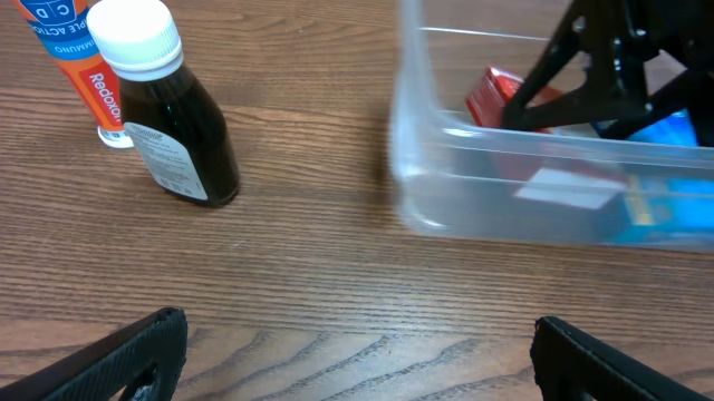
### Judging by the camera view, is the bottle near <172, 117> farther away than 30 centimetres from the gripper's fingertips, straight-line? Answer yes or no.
No.

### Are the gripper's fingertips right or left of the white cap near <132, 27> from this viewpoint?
Right.

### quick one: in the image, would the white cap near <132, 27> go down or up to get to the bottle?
Down.

